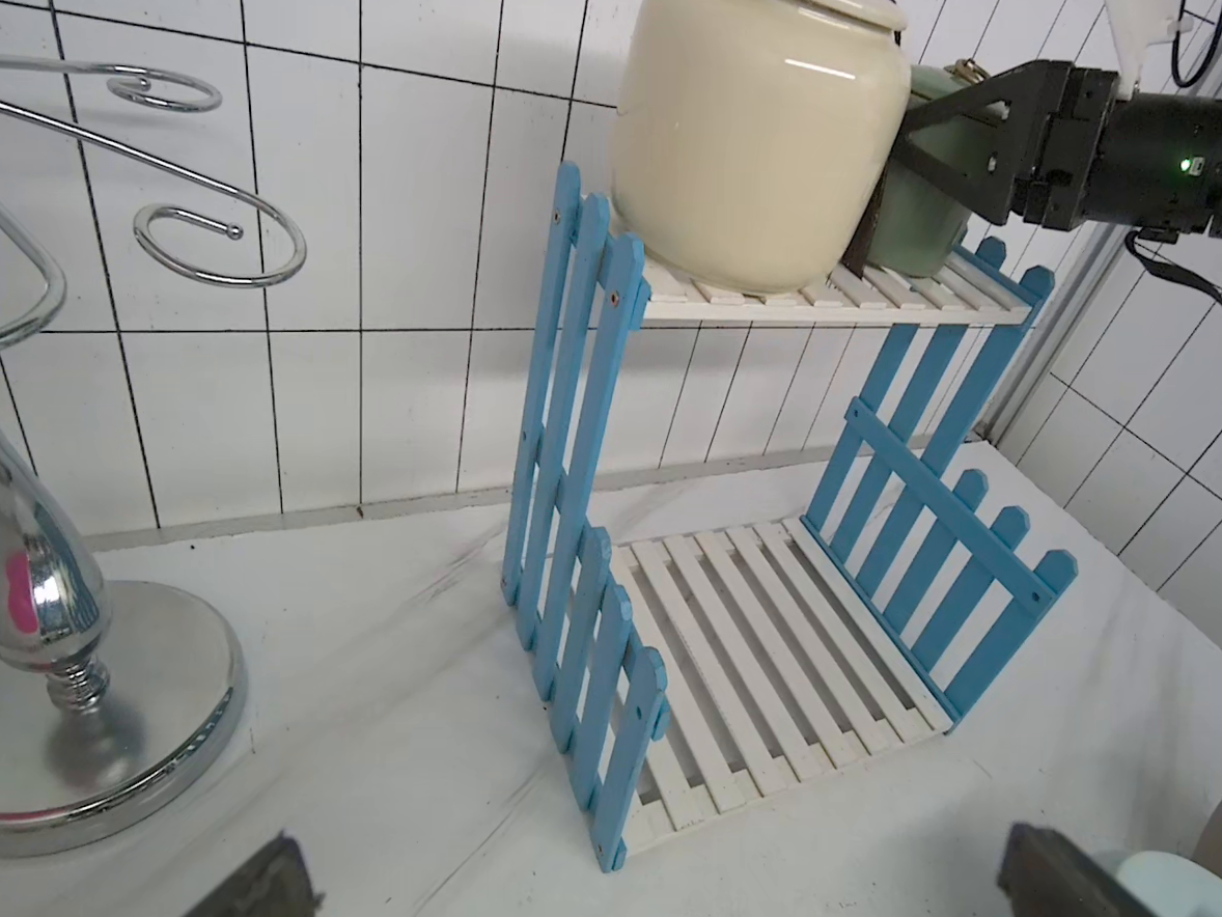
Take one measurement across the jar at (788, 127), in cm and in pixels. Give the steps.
True size: about 11.6 cm
Endpoints: (622, 85), (887, 153)
Size in the image = sqrt((887 - 622)^2 + (153 - 85)^2) = 274 px
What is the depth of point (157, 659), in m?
0.386
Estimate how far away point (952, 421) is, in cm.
48.5
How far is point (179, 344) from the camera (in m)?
0.434
